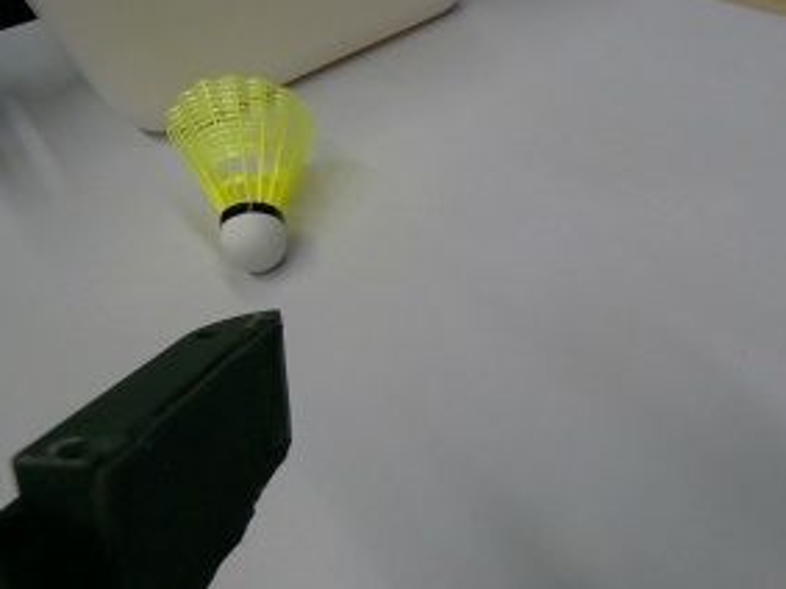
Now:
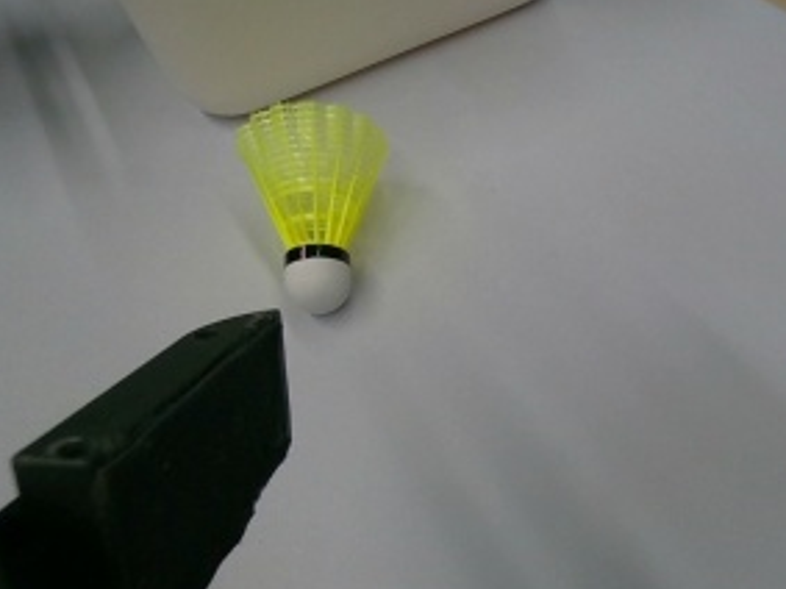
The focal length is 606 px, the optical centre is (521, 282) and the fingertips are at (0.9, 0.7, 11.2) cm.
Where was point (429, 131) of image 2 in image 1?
[359, 120]
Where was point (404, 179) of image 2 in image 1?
[336, 158]
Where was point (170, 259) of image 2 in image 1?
[114, 252]
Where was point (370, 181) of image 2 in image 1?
[299, 152]
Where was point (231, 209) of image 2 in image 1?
[173, 204]
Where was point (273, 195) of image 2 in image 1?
[205, 167]
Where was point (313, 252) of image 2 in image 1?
[245, 209]
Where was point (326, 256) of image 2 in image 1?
[258, 212]
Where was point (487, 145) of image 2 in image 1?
[415, 123]
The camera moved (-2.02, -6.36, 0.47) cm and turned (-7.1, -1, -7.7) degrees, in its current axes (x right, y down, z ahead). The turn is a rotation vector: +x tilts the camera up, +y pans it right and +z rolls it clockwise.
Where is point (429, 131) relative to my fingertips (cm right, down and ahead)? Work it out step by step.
Match in image 1: (359, 120)
Lens distortion: small
With the camera's turn undone = (359, 120) rotated by (7.1, 1, 7.7) degrees = (393, 17)
Disparity in y = 17 - 131 = -114 px
Pixels from centre = 17 - 282 = -265 px
Depth = (focal length * move down - pixels from centre * move ahead) / disparity = (606 * (-6.36) - (-265) * 0.47) / (-114) = (-3854.16 - (-124.55)) / (-114) = -3729.61 / (-114) = 32.7 cm
Right of the camera = (x - centre x) * depth / focal length = (429 - 521) * 32.7 / 606 = -5.0 cm
Down from the camera = (y - centre y) * depth / focal length = (131 - 282) * 32.7 / 606 = -8.1 cm
From the fingertips = (right, down, depth) - fingertips = (-5.0, -8.1, 32.7) - (0.9, 0.7, 11.2) = (-5.9, -8.8, 21.5) cm
Would closing now pinch that exact spot? no
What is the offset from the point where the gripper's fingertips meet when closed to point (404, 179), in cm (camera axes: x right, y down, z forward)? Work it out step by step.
Match in image 1: (336, 158)
Lens distortion: small
With the camera's turn undone = (336, 158) rotated by (7.1, 1, 7.7) degrees = (365, 54)
Disparity in y = 54 - 179 = -125 px
Pixels from centre = 54 - 282 = -228 px
Depth = (focal length * move down - pixels from centre * move ahead) / disparity = (606 * (-6.36) - (-228) * 0.47) / (-125) = (-3854.16 - (-107.16)) / (-125) = -3747 / (-125) = 30.0 cm
Right of the camera = (x - centre x) * depth / focal length = (404 - 521) * 30.0 / 606 = -5.8 cm
Down from the camera = (y - centre y) * depth / focal length = (179 - 282) * 30.0 / 606 = -5.1 cm
From the fingertips = (right, down, depth) - fingertips = (-5.8, -5.1, 30.0) - (0.9, 0.7, 11.2) = (-6.7, -5.8, 18.8) cm
Would closing now pinch that exact spot? no
